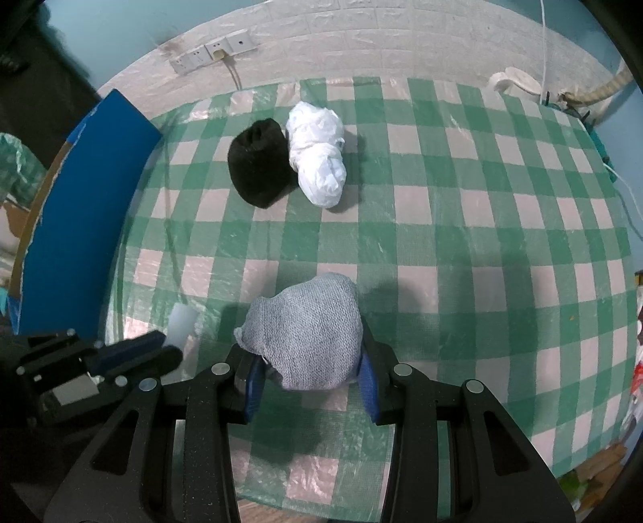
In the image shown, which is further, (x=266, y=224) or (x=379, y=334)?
(x=266, y=224)

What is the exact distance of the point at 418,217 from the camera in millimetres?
181

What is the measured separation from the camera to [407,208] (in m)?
0.185

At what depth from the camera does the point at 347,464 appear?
12.0 centimetres

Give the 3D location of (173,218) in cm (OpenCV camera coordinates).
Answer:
(-13.5, -4.2, 21.7)

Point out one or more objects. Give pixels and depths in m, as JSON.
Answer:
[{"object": "counter", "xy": [502, 241], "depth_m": 0.158}]

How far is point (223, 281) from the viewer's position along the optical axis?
0.194 meters

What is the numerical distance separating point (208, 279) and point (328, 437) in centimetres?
15.3

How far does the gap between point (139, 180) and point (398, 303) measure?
30.8 cm

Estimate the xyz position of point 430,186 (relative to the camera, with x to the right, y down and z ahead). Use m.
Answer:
(0.101, -0.063, 0.185)

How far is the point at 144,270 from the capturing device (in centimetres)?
20.3

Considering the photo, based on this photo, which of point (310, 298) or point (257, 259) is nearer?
point (310, 298)

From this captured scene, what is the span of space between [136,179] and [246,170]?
188 mm

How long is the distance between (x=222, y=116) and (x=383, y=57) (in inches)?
24.42

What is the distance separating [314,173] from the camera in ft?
0.554

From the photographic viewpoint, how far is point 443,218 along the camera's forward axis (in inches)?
6.93

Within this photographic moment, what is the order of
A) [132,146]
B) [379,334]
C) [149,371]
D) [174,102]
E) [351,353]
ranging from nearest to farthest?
[351,353], [149,371], [379,334], [132,146], [174,102]

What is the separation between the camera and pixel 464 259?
0.163 m
